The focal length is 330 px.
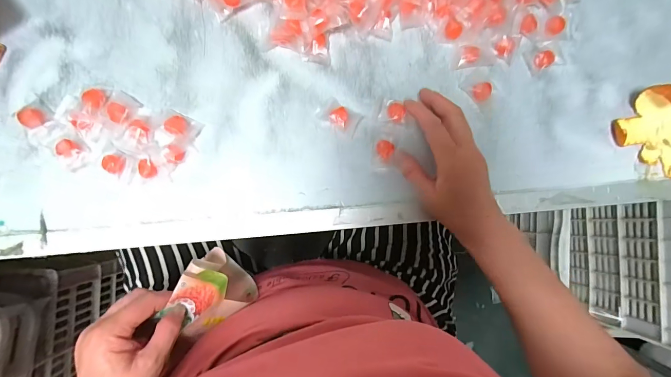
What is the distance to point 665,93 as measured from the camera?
1.235 ft

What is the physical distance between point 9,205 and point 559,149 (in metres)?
0.63

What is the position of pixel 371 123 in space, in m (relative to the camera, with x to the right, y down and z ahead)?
(0.043, -0.077, 0.394)

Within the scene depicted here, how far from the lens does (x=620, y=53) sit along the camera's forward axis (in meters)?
0.42

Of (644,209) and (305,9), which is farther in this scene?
(644,209)

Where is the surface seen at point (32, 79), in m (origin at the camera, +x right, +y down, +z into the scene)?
(-0.339, -0.122, 0.374)

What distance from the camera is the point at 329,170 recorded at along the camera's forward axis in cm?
38.9

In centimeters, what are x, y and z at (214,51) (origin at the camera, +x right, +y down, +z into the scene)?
(-14.2, -16.1, 39.2)

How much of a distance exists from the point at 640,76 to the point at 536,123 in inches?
5.81

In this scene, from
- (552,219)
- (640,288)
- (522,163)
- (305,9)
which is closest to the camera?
(305,9)

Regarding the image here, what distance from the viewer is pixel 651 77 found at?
16.28 inches

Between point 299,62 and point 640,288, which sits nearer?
point 299,62

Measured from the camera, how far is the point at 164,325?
322mm

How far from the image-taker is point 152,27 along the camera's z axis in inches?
15.30

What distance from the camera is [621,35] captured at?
0.42 meters

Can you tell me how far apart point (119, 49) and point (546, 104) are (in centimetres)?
51.2

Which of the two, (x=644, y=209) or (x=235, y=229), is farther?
(x=644, y=209)

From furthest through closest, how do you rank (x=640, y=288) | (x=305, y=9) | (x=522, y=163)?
(x=640, y=288) → (x=522, y=163) → (x=305, y=9)

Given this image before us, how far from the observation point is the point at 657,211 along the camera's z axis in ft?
1.98

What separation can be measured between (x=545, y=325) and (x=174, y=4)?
1.702 ft

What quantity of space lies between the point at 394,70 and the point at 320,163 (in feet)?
0.48

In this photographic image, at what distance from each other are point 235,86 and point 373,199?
0.21m

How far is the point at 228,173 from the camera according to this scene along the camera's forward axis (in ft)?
1.25
